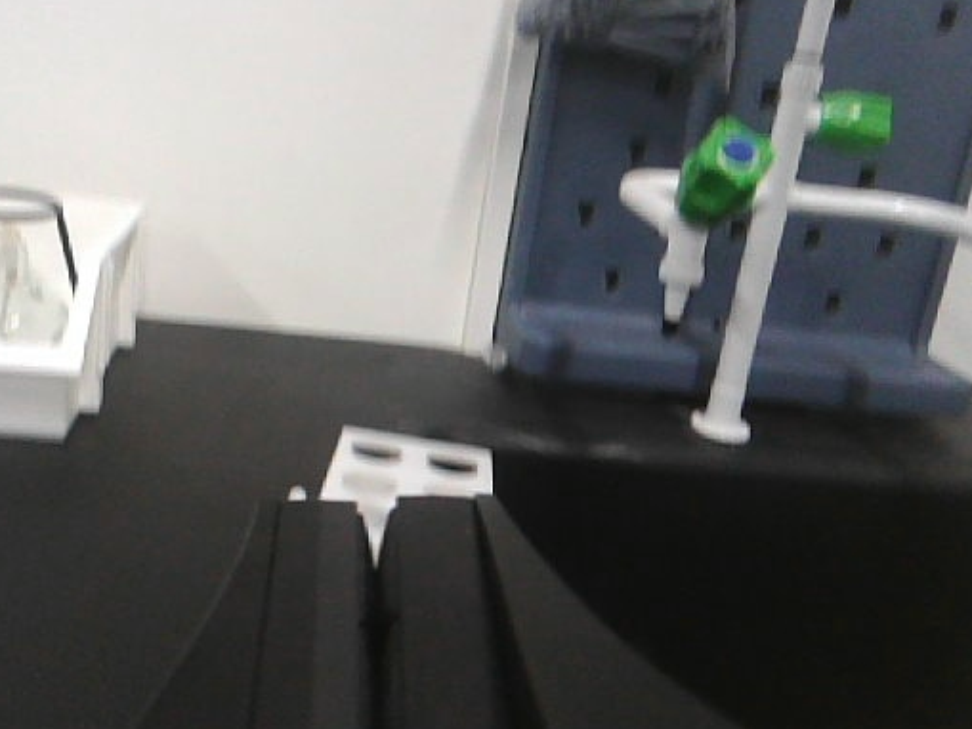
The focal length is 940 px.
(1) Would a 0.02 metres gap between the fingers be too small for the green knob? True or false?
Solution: True
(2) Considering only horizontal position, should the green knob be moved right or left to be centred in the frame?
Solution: left
